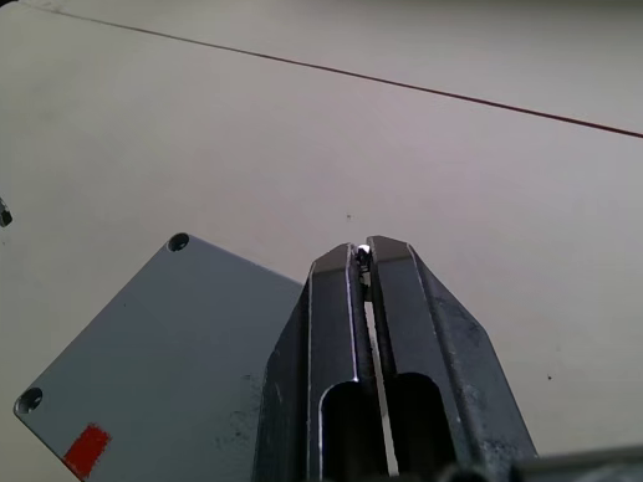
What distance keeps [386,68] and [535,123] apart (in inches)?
3.97

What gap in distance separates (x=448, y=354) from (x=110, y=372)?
0.105 metres

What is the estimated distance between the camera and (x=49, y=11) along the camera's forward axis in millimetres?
527

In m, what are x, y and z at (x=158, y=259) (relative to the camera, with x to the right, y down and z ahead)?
(-0.052, 0.006, 0.158)

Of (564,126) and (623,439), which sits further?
(564,126)

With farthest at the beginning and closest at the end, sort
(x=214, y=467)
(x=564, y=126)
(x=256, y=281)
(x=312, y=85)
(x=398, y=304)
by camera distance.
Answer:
(x=312, y=85)
(x=564, y=126)
(x=256, y=281)
(x=214, y=467)
(x=398, y=304)

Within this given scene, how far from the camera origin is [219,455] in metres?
0.116

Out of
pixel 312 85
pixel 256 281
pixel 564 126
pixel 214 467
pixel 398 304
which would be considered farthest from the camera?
pixel 312 85

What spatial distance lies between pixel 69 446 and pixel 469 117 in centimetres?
22.3

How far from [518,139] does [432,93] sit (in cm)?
6.0

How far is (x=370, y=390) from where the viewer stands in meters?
0.064

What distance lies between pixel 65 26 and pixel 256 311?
1.608 ft

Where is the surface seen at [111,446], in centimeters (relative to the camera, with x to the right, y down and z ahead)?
(-5.4, 5.3, 12.6)

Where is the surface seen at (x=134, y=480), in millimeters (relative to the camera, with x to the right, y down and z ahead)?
(-45, 58, 119)

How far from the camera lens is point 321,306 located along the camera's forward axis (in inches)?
2.99

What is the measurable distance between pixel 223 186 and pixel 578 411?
0.606ft

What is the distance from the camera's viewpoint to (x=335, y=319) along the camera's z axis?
0.237 ft

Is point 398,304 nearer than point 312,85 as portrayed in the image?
Yes

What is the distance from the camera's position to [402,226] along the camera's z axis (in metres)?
0.209

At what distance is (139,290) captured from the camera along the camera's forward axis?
0.495 ft

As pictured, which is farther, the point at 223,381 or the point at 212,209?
the point at 212,209

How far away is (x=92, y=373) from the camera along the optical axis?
0.136 meters

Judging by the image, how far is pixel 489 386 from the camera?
0.061 m
